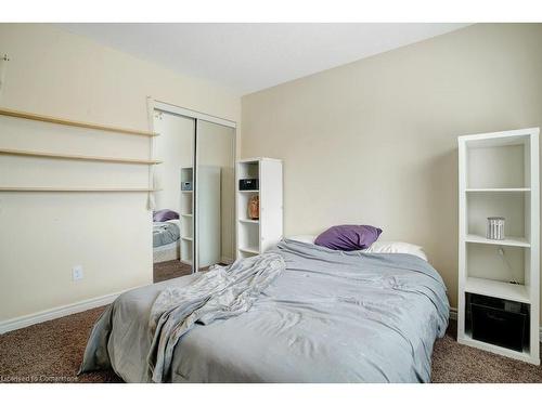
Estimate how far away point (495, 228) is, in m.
1.774
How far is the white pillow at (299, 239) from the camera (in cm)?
269.7
